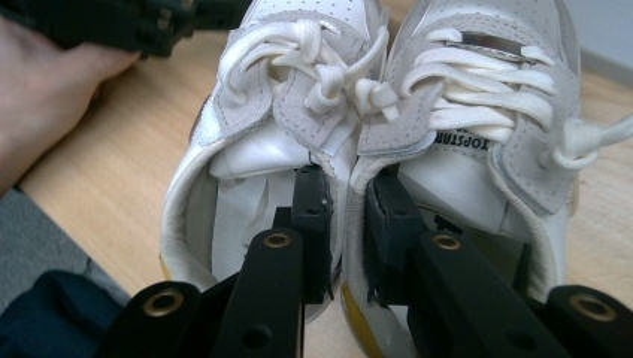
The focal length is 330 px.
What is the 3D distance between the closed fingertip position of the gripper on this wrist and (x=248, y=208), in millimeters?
36

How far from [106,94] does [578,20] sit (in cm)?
29.4

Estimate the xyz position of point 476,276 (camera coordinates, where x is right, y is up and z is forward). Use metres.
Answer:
(0.030, -0.019, 0.061)

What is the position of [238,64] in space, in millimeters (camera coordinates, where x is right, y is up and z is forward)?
(-25, 36, 103)

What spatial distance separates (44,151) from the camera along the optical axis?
21.7 centimetres

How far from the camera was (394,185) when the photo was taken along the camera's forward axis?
0.094m

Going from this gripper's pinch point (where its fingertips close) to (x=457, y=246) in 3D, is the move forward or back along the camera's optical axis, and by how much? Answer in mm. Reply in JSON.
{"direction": "back", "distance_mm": 42}

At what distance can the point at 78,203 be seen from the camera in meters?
0.222

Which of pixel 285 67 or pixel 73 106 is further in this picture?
pixel 73 106

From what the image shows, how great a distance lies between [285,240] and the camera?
74 mm

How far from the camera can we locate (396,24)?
19.5 cm

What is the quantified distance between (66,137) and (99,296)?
5.04 inches

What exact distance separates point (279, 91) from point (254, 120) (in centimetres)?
1.3

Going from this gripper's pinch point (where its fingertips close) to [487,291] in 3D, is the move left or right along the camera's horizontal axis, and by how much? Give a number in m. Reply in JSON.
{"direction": "right", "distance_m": 0.021}

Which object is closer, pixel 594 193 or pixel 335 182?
pixel 335 182

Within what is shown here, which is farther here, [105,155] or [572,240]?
[105,155]

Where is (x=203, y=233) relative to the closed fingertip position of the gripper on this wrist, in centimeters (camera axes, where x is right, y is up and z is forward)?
(-4.9, -1.3, 0.3)

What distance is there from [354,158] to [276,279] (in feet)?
0.190

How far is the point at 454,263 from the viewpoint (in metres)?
0.065

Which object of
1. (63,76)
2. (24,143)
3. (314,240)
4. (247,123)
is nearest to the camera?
(314,240)

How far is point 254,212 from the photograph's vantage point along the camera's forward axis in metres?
0.122

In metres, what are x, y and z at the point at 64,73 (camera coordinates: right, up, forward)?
(-0.138, 0.058, 0.177)

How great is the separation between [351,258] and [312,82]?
0.057 metres

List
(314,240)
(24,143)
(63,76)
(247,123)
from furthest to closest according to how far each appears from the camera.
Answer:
(24,143) → (63,76) → (247,123) → (314,240)

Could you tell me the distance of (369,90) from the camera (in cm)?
10.1

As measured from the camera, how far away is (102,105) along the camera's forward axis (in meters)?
0.233

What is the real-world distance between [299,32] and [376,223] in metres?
0.062
